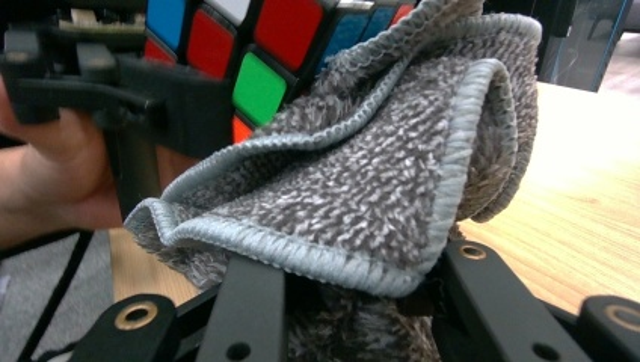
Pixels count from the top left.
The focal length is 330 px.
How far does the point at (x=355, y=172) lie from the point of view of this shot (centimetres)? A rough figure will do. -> It's roughly 8 centimetres from the lens.
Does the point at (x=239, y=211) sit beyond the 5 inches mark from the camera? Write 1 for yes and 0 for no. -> 0
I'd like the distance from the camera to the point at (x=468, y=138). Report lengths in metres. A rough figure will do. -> The depth is 0.06 metres.
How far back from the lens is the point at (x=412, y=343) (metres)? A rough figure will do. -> Close to 0.08 metres.
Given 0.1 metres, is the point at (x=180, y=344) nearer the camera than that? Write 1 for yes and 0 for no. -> 1
